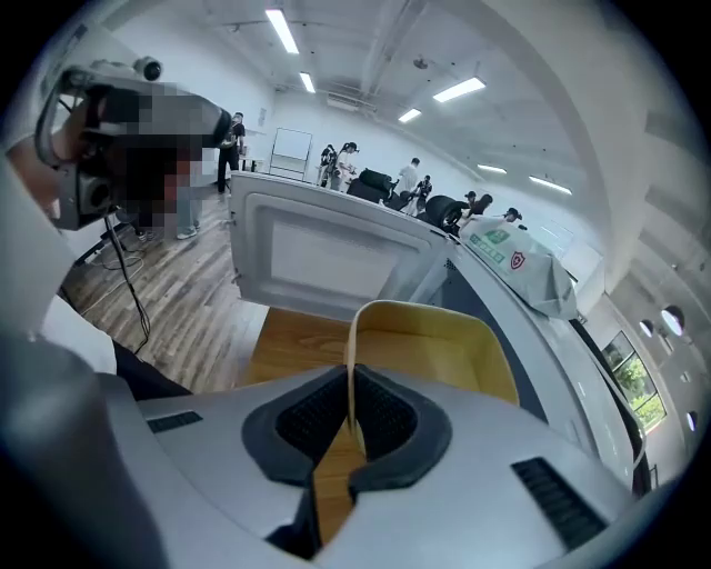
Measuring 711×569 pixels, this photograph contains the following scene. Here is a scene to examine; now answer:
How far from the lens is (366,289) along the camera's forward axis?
0.33 metres

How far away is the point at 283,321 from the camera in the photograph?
0.33 m

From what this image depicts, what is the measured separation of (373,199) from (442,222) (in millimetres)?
1293

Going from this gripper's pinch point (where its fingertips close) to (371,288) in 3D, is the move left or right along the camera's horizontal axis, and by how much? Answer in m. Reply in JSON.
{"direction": "right", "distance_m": 0.045}

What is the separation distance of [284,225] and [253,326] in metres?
1.05

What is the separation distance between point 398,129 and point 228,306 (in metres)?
5.81

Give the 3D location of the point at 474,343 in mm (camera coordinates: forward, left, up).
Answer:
(153, -133, -69)

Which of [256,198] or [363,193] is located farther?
[363,193]

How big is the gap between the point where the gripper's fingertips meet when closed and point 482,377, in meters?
0.16

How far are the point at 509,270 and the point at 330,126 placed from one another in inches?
227.32

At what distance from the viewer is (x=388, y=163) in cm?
440.2

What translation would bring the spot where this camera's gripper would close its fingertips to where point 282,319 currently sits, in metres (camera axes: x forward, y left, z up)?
(0.221, 0.136, -0.028)

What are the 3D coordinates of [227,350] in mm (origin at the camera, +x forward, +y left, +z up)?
(836, 754, -425)

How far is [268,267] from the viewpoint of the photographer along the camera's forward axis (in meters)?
0.28

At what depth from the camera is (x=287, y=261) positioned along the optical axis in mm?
277

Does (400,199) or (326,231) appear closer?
(326,231)

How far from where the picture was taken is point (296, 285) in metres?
0.31

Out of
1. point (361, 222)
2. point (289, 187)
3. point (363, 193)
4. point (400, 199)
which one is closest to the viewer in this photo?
point (289, 187)

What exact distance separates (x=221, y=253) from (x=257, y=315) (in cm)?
91.6

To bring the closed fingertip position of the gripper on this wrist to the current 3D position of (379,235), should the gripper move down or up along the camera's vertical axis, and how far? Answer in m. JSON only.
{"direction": "up", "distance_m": 0.123}

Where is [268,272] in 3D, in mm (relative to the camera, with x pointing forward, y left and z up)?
(285, 151, 14)

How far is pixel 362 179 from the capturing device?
1781 millimetres

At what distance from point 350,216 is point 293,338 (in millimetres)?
243

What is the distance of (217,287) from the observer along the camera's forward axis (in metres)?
1.15

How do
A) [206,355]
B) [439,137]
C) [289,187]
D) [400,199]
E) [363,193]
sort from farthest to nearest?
[439,137] → [400,199] → [363,193] → [206,355] → [289,187]

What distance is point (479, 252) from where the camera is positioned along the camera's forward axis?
0.20 meters
